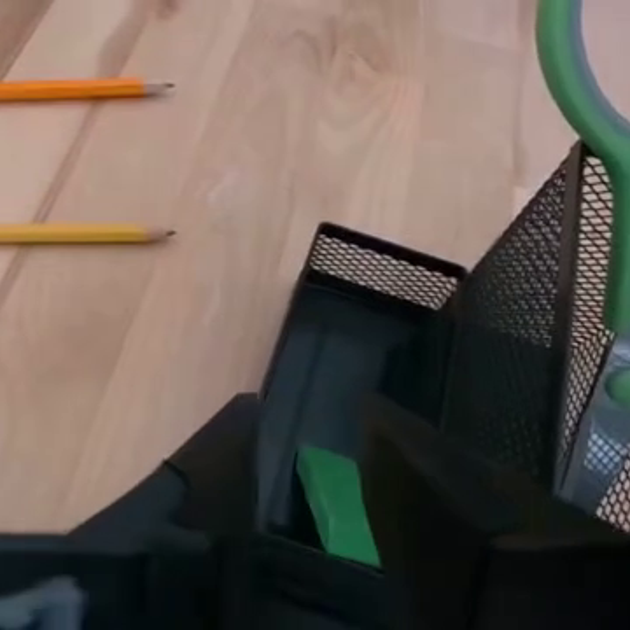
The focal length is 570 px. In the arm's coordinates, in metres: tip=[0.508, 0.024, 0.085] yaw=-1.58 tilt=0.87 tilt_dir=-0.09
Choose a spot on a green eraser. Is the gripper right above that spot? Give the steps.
Green eraser: at (328, 471)
Going straight down, the gripper lands at: (256, 502)
Offset right in the picture: about 0.022 m
Offset up in the picture: about 0.008 m
Picture right, in the arm's axes = (cos(yaw), sin(yaw)) = (cos(-1.58), sin(-1.58)) = (-0.009, -1.000)
Picture up, in the arm's axes = (-sin(yaw), cos(yaw)) = (1.000, -0.009)
Move = offset right * picture right + offset up * picture up = 0.022 * (-0.009, -1.000) + 0.008 * (1.000, -0.009) = (0.008, -0.022) m
Goal = tip + move = (0.508, 0.024) + (0.008, -0.022) = (0.516, 0.002) m
Length of the move = sqrt(0.008^2 + (-0.022)^2) = 0.023 m
Lined up (within 0.02 m)? 0.023 >= 0.02, so no
